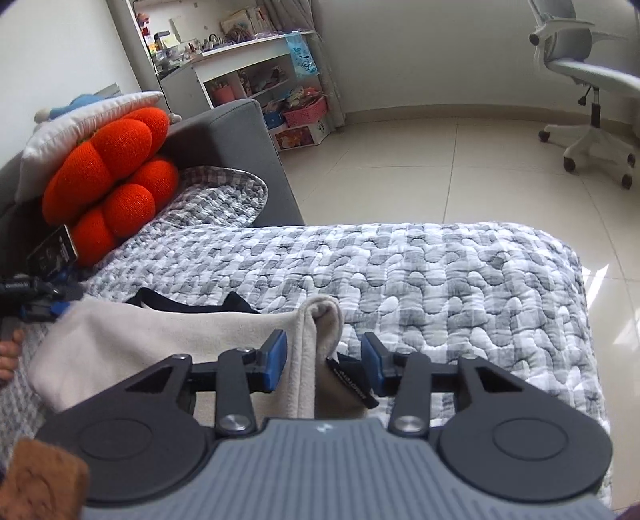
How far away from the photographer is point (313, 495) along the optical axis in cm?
3.8

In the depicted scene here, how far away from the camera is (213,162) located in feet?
1.959

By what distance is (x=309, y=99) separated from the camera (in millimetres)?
1681

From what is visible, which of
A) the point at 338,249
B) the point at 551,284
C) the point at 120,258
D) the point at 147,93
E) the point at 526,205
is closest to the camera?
the point at 551,284

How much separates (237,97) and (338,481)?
1788 mm

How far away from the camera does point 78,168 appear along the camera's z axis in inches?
15.55

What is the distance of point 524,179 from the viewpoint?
94.7 cm

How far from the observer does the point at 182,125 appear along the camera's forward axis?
0.612 meters

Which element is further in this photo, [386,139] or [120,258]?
[386,139]

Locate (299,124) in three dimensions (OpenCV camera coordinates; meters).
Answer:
(-0.142, -0.888, 1.722)

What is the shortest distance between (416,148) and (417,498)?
1556mm

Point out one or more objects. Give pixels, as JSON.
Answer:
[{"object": "garment", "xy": [316, 340]}]

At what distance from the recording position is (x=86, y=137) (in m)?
0.458

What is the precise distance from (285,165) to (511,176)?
1225mm

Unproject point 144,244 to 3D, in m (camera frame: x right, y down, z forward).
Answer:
(-0.321, -0.038, 0.470)

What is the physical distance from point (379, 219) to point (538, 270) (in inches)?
33.69

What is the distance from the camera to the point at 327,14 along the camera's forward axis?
4.590 feet

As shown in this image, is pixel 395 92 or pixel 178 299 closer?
pixel 178 299
